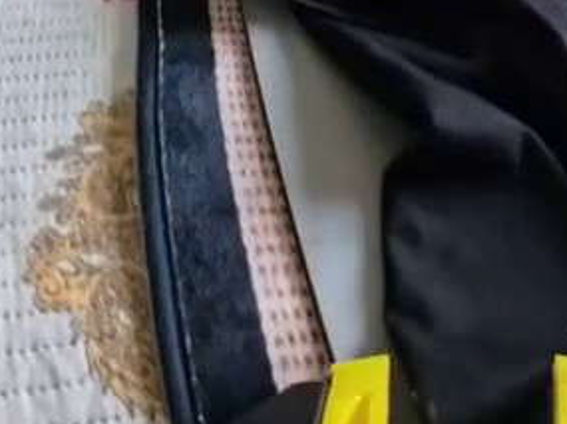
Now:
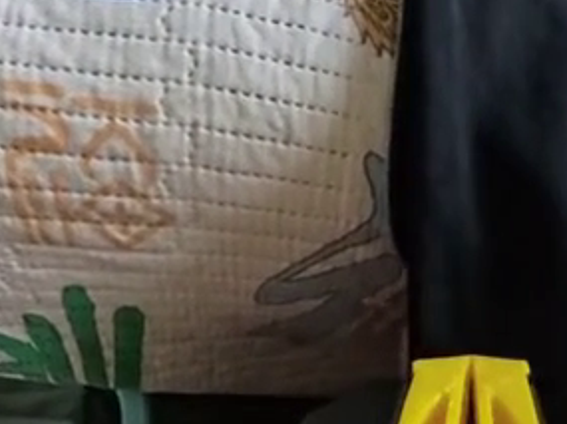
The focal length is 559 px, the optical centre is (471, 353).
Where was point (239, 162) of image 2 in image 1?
out of view
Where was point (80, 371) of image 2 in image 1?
out of view
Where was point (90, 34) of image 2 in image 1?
out of view
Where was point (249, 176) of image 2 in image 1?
out of view
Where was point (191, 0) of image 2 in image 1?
out of view
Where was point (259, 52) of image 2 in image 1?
out of view
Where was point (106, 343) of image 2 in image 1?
out of view
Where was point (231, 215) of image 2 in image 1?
out of view
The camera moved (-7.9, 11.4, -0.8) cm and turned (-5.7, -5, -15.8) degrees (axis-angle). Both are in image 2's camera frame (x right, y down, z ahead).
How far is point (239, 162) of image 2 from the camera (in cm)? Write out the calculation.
Same point in image 1: out of view, so can't triangulate
Depth by eye ≈ 23.5 cm
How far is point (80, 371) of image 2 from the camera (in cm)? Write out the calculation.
Same point in image 1: out of view, so can't triangulate
Depth by eye ≈ 31.8 cm
